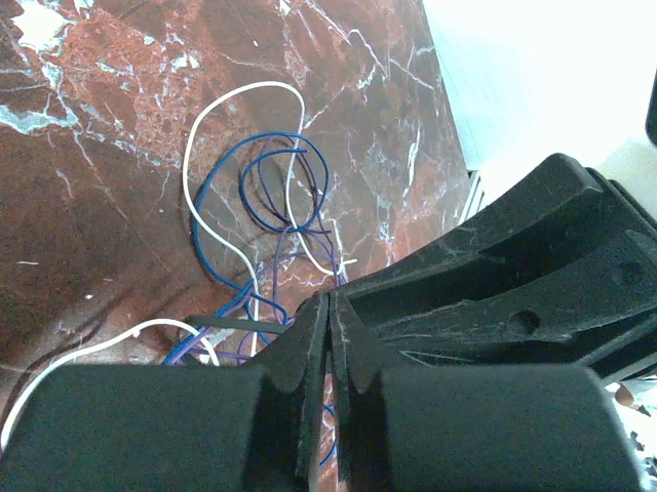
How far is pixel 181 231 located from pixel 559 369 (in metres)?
0.179

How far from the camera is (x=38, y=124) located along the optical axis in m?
0.143

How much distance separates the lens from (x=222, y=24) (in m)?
0.224

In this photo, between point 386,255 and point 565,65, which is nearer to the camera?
point 386,255

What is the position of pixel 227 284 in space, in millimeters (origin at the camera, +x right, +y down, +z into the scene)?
(-53, 19, 209)

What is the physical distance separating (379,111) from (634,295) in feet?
1.029

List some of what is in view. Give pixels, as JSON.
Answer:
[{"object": "zip tie", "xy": [221, 324]}]

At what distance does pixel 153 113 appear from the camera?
0.183 meters

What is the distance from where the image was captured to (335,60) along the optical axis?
1.069ft

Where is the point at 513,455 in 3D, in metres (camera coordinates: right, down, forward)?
(0.015, 0.017, 0.032)

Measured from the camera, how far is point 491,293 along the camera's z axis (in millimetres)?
143

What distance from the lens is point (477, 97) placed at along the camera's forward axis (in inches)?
24.73

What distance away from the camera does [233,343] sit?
0.685 feet

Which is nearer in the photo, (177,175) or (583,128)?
(177,175)

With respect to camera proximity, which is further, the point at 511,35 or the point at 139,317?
the point at 511,35

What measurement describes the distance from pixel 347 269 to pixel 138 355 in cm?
17.4

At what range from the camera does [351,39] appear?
354mm

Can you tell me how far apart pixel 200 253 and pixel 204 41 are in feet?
0.374
